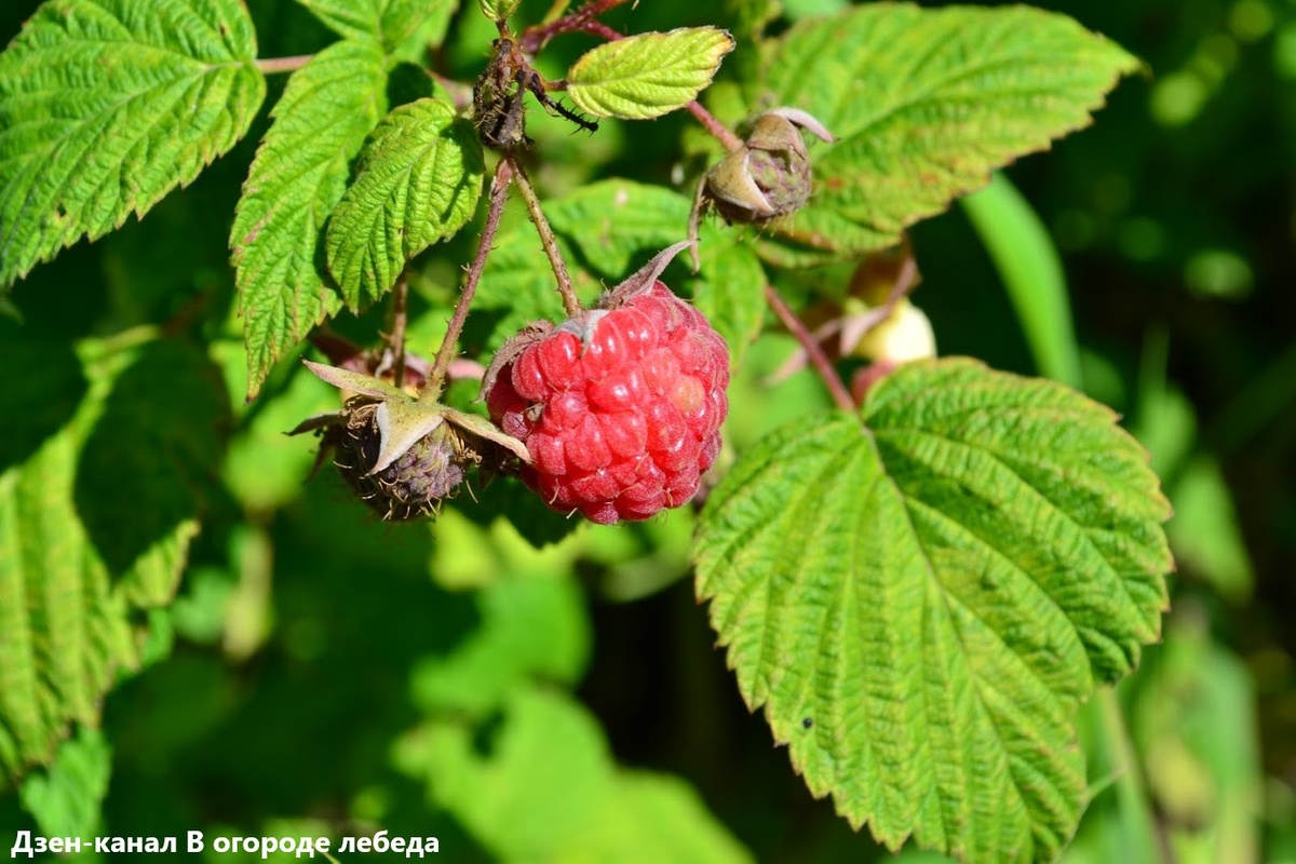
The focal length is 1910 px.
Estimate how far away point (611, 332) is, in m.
0.149
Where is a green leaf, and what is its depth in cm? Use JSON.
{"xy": [299, 199], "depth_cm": 15.9}
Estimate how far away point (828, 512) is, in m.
0.179
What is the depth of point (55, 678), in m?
0.189
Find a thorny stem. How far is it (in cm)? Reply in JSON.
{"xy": [471, 280], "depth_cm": 14.9}
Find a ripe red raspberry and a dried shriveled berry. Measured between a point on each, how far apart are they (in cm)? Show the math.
Ripe red raspberry: at (616, 404), depth ≈ 14.9 cm
Dried shriveled berry: at (404, 444), depth ≈ 14.7 cm
Offset across the image ≈ 1.7 cm
Depth offset = 14.9 - 14.7 = 0.2 cm
Distance = √(offset across the image² + depth offset²) = √(1.7² + 0.2²) = 1.7 cm
